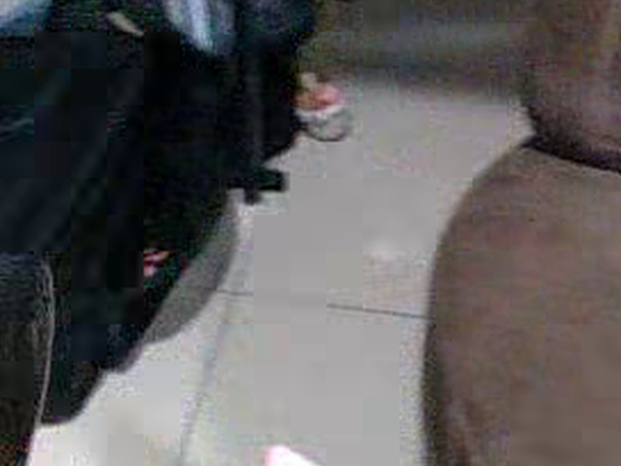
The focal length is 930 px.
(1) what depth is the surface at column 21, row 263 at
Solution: Approx. 9.4 centimetres
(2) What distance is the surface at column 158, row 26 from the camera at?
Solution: Approx. 116.7 centimetres
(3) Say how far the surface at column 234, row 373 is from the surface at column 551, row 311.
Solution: Approx. 52.6 centimetres
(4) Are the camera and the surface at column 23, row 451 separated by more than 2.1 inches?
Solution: Yep
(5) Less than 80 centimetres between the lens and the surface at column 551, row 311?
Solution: Yep
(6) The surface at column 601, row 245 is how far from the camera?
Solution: Approx. 66.4 centimetres
